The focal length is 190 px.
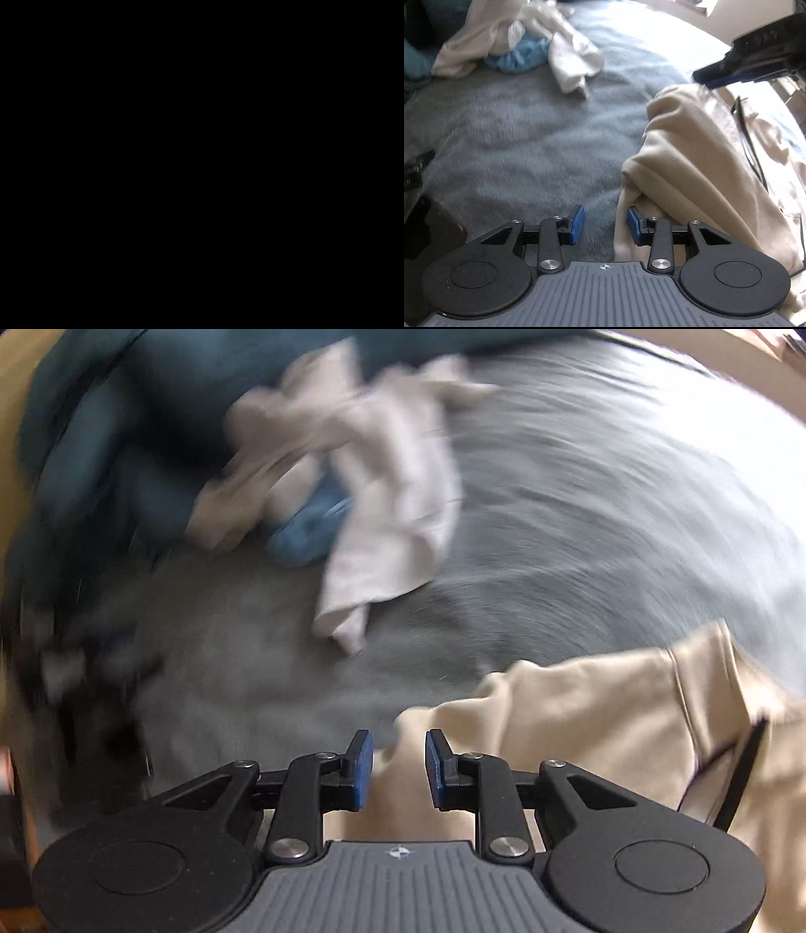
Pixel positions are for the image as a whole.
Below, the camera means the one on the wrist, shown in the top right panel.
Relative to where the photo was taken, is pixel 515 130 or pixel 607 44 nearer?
pixel 515 130

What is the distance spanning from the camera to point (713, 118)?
0.303 meters

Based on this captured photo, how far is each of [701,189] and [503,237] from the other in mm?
140

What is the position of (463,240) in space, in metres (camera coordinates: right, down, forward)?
(-0.134, 0.070, 0.131)

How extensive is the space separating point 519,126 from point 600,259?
17.9 centimetres

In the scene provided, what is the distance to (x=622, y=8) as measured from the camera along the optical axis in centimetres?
72.4

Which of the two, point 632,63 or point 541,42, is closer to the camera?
point 541,42

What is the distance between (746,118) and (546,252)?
45.7cm

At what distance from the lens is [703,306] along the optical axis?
1.54 inches

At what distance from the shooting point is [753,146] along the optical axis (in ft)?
0.966

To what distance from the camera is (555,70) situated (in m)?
0.264

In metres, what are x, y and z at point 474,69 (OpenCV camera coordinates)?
(-0.253, -0.188, 0.262)

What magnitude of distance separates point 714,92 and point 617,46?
25.5cm

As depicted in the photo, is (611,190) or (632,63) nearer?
(611,190)

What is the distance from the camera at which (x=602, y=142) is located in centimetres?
22.9

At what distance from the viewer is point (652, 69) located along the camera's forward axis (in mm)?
369

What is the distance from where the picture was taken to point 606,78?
1.018ft
